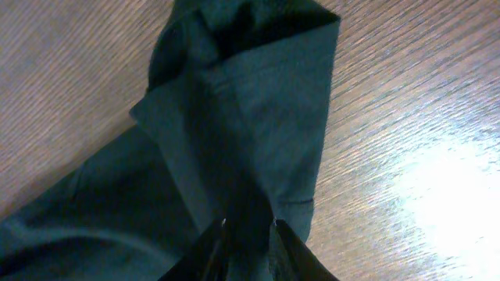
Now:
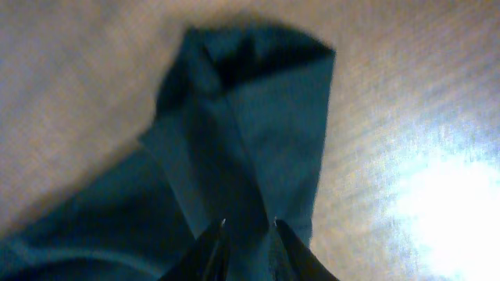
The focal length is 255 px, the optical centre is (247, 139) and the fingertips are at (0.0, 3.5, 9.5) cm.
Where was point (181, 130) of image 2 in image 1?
[176, 103]
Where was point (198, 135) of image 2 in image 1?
[194, 108]
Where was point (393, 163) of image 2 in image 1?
[398, 138]
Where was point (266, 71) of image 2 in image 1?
[266, 38]
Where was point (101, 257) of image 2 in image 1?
[98, 236]
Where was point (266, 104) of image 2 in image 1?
[266, 73]
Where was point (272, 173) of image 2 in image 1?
[272, 148]
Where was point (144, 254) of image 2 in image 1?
[142, 233]
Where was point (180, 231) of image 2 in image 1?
[177, 209]
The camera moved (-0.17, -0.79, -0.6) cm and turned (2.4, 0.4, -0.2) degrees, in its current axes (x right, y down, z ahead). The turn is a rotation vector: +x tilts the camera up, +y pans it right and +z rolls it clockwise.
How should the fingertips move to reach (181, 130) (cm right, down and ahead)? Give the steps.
In image 1: (176, 103)
Lens distortion: small
Corrected for the turn = (176, 103) rotated by (-2.4, -0.4, 0.2) degrees = (175, 114)
Parallax in y = 114 - 130 = -16 px
Pixels from centre = 114 - 139 = -25 px
Depth = (focal length × move down - pixels from centre × move ahead) / parallax = (255 × (-0.79) - (-25) × (-0.6)) / (-16) = (-201.45 - 15) / (-16) = -216.45 / (-16) = 13.5 cm
Right of the camera = (x - centre x) × depth / focal length = (181 - 247) × 13.5 / 255 = -3.5 cm
Down from the camera = (y - centre y) × depth / focal length = (130 - 139) × 13.5 / 255 = -0.5 cm
From the fingertips = (right, down, depth) - fingertips = (-3.5, -0.5, 13.5) - (0.0, 3.5, 9.5) = (-3.5, -4.0, 4.0) cm
Would closing now pinch that exact spot? no
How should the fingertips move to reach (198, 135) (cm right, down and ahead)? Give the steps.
In image 1: (194, 108)
Lens distortion: small
Corrected for the turn = (194, 108) rotated by (-2.4, -0.4, 0.2) degrees = (192, 119)
Parallax in y = 119 - 135 = -16 px
Pixels from centre = 119 - 139 = -20 px
Depth = (focal length × move down - pixels from centre × move ahead) / parallax = (255 × (-0.79) - (-20) × (-0.6)) / (-16) = (-201.45 - 12) / (-16) = -213.45 / (-16) = 13.3 cm
Right of the camera = (x - centre x) × depth / focal length = (198 - 247) × 13.3 / 255 = -2.6 cm
Down from the camera = (y - centre y) × depth / focal length = (135 - 139) × 13.3 / 255 = -0.2 cm
From the fingertips = (right, down, depth) - fingertips = (-2.6, -0.2, 13.3) - (0.0, 3.5, 9.5) = (-2.6, -3.7, 3.8) cm
Would closing now pinch that exact spot? no
